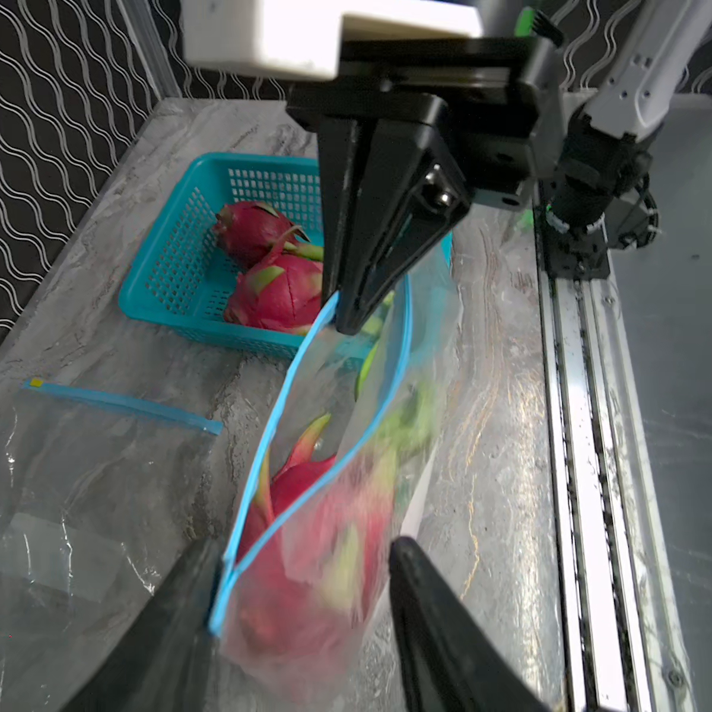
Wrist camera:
right shift needed to reach the dragon fruit located at 274,300?
=> Nope.
How far forward along the gripper's pointing direction does the dragon fruit located at 274,300 sit relative to the gripper's fingertips? Report lengths in millimetres. A rough figure will do.
=> Around 351 millimeters.
